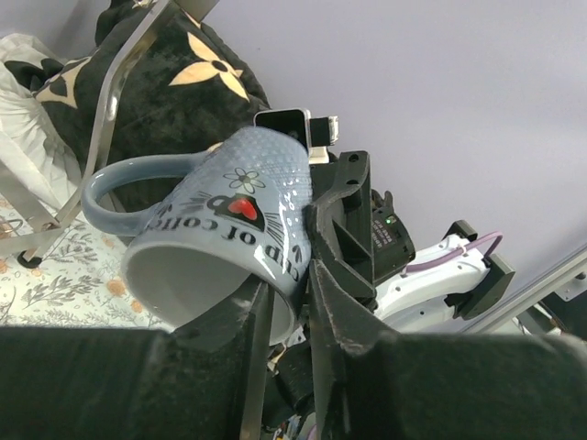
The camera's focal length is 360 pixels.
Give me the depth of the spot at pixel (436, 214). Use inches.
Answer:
It's about 30.4 inches away.
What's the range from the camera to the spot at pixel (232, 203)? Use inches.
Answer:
Approximately 4.8 inches.
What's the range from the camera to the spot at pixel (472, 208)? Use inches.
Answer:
Roughly 29.9 inches from the viewpoint.
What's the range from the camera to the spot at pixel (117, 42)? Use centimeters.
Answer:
The camera is 57.8 centimeters from the spot at pixel (117, 42).
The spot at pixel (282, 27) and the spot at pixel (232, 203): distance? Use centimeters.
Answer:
It's about 75.2 centimeters.
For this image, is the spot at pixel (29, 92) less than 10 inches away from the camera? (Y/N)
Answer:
N
